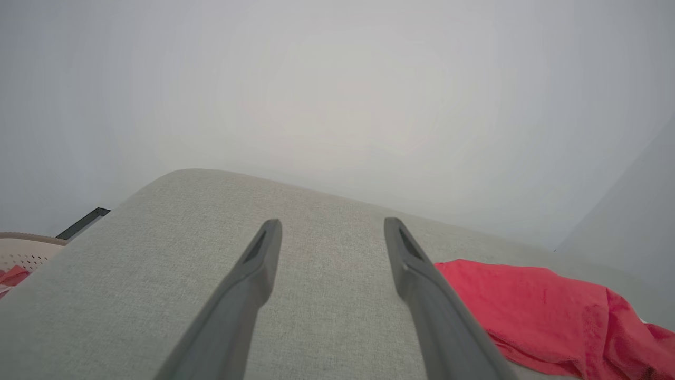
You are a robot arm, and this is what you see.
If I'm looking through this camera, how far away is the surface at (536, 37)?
47.8 centimeters.
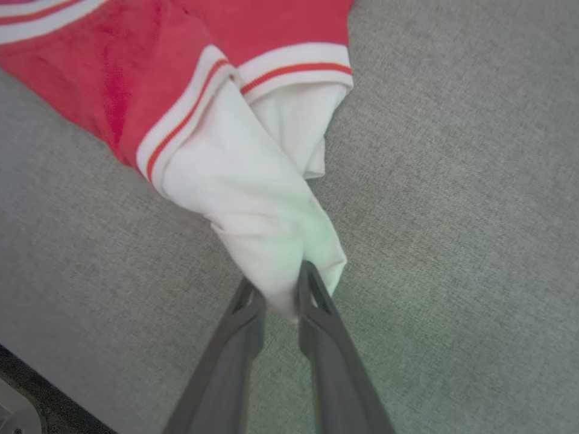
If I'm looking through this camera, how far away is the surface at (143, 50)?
10.8 centimeters.
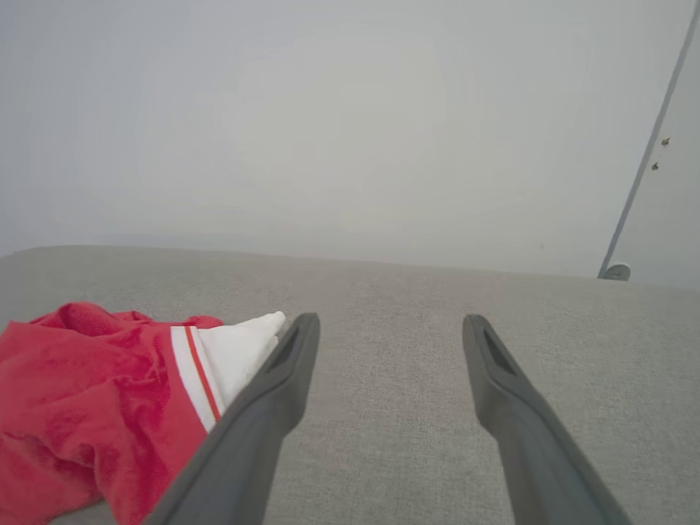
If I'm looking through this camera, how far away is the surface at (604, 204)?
50.6 centimeters.
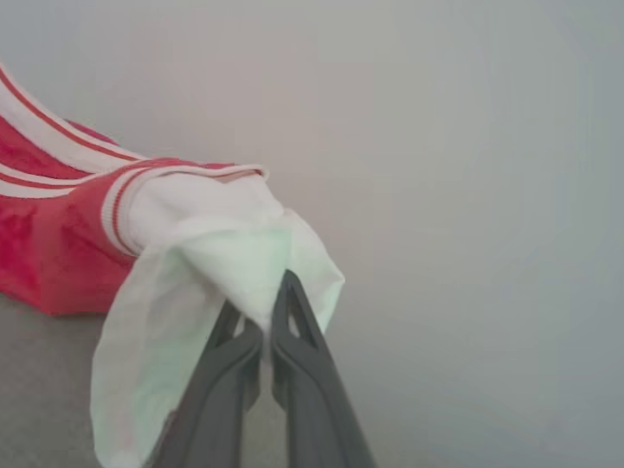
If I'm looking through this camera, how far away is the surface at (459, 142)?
27.1 centimeters.
